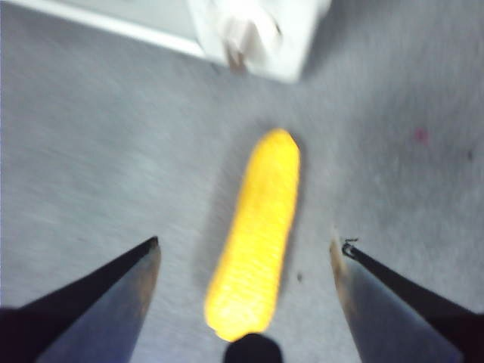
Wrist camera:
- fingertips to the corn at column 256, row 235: 7 cm
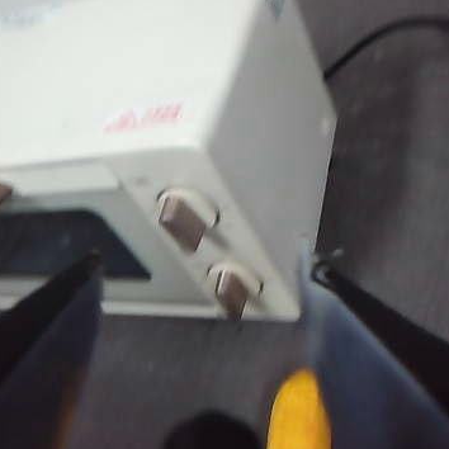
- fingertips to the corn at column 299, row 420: 25 cm
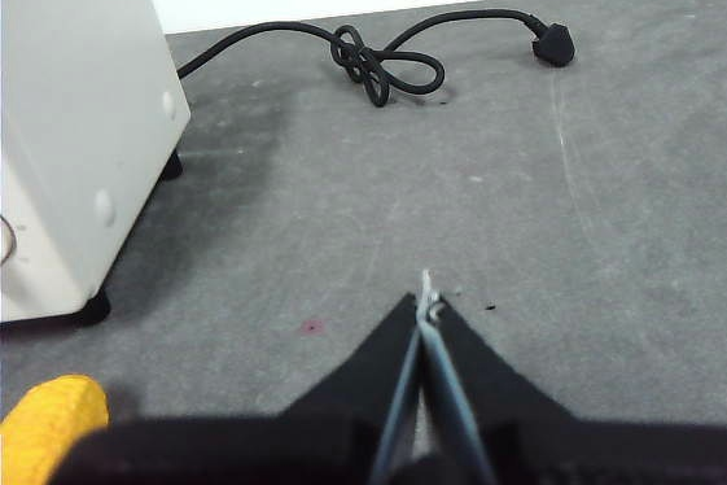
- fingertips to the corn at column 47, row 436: 17 cm
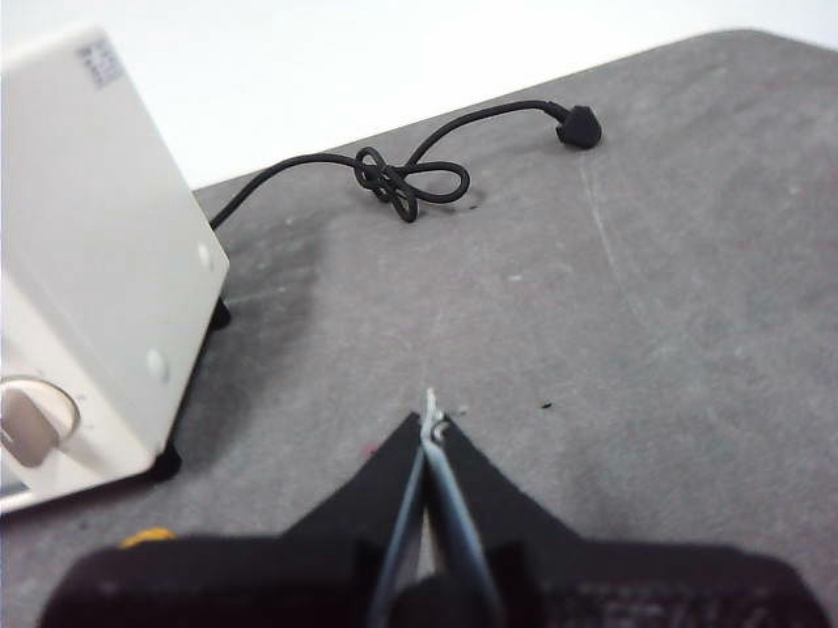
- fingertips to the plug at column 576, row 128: 44 cm
